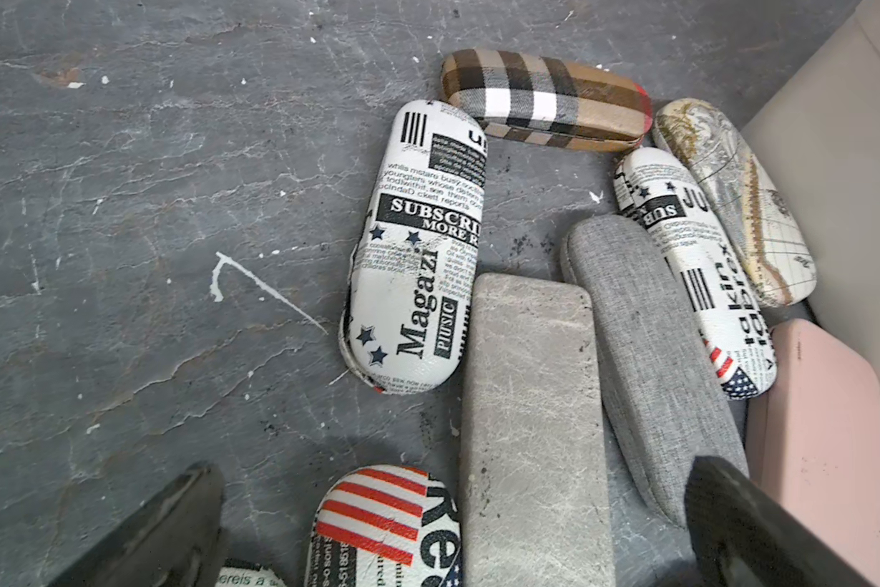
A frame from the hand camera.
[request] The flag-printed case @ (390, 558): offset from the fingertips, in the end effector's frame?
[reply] Move the gripper 2.5 cm left, 9.9 cm down and 4.6 cm forward.
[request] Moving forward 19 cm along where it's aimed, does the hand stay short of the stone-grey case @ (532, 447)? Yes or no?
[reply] no
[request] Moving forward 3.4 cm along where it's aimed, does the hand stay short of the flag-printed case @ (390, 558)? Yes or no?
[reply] yes
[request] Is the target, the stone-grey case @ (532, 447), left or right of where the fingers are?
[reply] For the stone-grey case @ (532, 447), it's right.
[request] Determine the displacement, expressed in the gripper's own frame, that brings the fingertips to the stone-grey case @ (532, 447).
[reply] In the end effector's own frame, reaching the stone-grey case @ (532, 447) takes a move of 3.4 cm right, 9.4 cm down and 8.9 cm forward.
